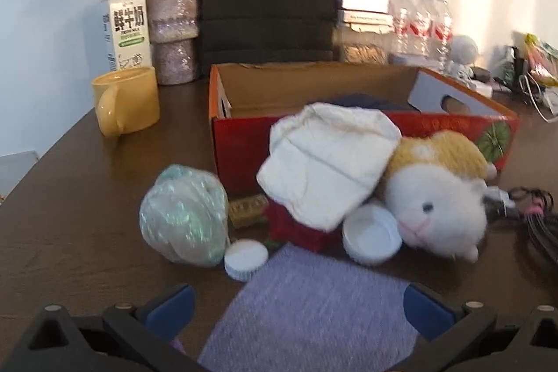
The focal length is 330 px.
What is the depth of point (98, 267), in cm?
20.6
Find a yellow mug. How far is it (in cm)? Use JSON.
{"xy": [126, 100], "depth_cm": 36.9}
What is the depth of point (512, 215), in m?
0.258
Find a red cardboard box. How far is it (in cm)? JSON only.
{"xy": [242, 150], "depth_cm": 25.5}
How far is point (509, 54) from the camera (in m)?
0.723
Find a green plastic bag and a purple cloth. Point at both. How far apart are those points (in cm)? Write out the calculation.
Green plastic bag: at (183, 214), depth ≈ 18.6 cm
Purple cloth: at (315, 307), depth ≈ 17.0 cm
Gap across the image ≈ 9.1 cm
Depth gap = 18.6 − 17.0 = 1.6 cm
Distance = √(gap across the image² + depth gap²) = √(9.1² + 1.6²) = 9.2 cm
